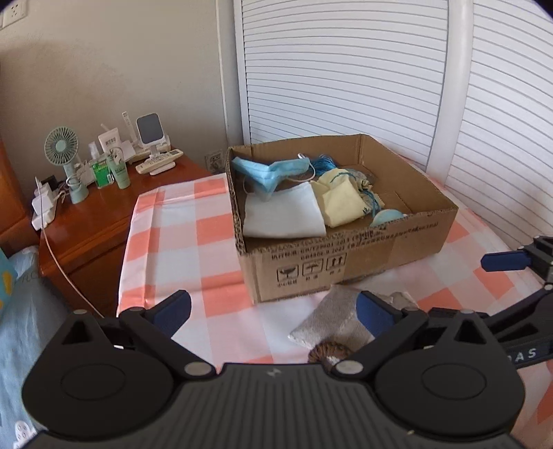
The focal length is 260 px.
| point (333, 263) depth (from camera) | 24.3 cm. |
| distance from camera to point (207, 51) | 76.0 cm. |
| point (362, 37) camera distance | 45.5 cm. |
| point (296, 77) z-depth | 68.0 cm. |
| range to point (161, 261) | 30.9 cm. |
